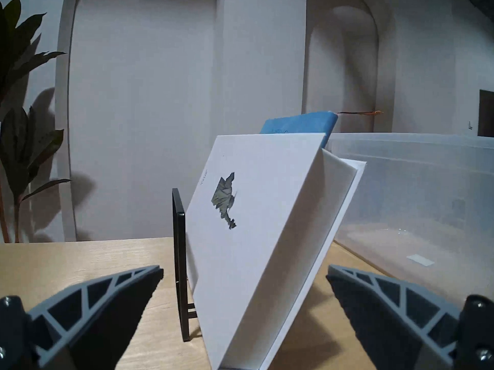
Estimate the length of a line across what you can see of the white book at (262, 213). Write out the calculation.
Actual size: about 16.8 cm
Edge pixels: (204, 342), (299, 133)
Size in the image = sqrt((299 - 204)^2 + (342 - 133)^2) = 230 px
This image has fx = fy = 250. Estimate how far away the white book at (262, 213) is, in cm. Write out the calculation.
Distance from the camera = focal length * actual size / size in the image = 250 * 16.8 / 230 = 18.3 cm
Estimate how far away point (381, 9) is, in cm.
160.0
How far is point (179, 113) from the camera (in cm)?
138.9
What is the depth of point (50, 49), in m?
0.94
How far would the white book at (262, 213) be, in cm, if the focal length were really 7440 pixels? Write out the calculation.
Distance from the camera = focal length * actual size / size in the image = 7440 * 16.8 / 230 = 543.4 cm
